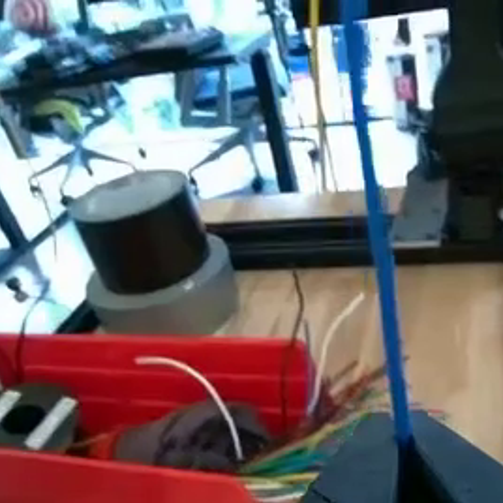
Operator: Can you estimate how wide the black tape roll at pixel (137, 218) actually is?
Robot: roughly 9.2 cm
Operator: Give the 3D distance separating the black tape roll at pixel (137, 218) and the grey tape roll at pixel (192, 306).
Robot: roughly 8.5 cm
